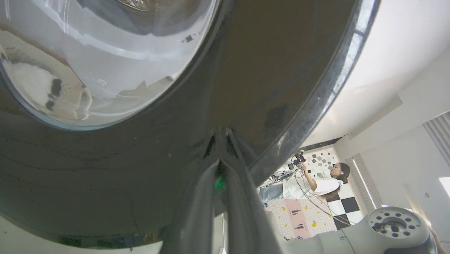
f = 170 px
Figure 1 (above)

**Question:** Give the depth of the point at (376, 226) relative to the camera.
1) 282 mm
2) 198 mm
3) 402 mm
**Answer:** 1

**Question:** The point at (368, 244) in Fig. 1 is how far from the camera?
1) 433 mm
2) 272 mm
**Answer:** 2

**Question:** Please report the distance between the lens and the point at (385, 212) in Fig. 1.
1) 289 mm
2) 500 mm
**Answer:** 1

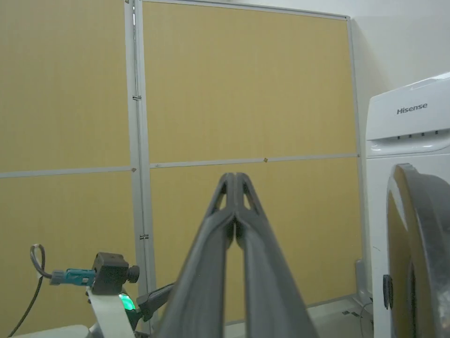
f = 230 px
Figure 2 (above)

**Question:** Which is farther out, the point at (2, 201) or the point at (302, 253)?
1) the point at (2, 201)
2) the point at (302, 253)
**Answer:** 2

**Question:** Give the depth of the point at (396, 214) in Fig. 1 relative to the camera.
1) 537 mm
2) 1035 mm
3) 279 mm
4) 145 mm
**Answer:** 3

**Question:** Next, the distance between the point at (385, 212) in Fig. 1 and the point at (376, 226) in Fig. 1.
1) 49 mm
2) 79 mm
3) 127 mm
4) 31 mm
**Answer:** 4

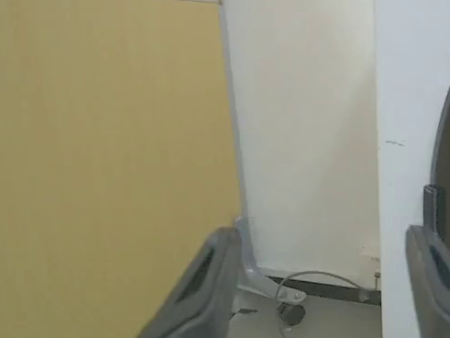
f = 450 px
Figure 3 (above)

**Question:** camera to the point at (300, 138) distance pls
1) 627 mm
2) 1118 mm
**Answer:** 2

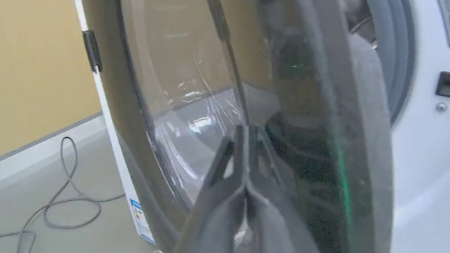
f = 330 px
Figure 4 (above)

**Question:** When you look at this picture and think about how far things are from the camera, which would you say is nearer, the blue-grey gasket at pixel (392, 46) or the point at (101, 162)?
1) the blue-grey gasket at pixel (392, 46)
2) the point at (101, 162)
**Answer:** 1

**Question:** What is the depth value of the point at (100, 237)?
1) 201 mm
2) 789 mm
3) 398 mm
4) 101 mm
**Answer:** 2

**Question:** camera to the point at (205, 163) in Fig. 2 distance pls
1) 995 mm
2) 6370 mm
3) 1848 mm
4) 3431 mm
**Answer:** 1

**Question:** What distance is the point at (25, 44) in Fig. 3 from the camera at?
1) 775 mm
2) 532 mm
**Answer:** 1

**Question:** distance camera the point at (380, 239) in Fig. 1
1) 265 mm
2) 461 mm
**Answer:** 1

